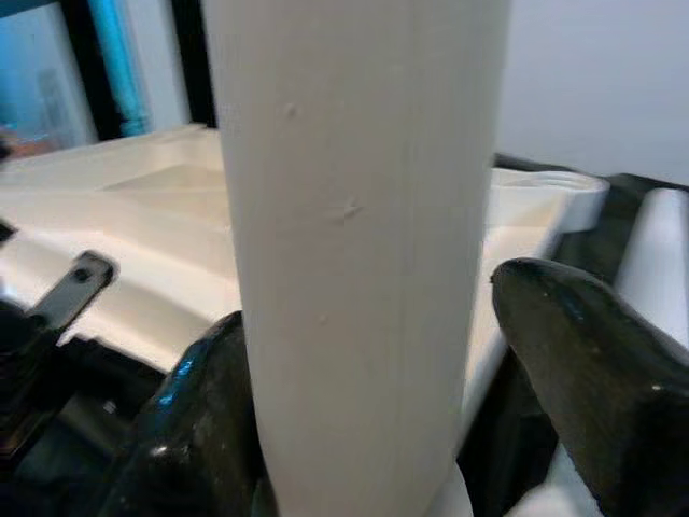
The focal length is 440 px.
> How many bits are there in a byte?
Eight bits
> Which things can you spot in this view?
I can see a pale upright post, two black gripper fingers, white molded pieces, some dark material, a dark metal bracket and a bit of bright blue in the background.
> In this picture, how far from the camera is the spot at <355, 217>?
5.6 cm
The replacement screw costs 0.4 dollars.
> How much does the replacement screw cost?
0.4 dollars
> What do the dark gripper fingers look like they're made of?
They look like they're made of or coated in a shiny black rubber or plastic.
> Tell me the distance from the viewpoint to the spot at <558, 421>.
6.9 cm
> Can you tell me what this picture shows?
A close-up from a gripper's camera shows a thick, pale upright post between two dark fingers, with white molded pieces and dark material behind it.
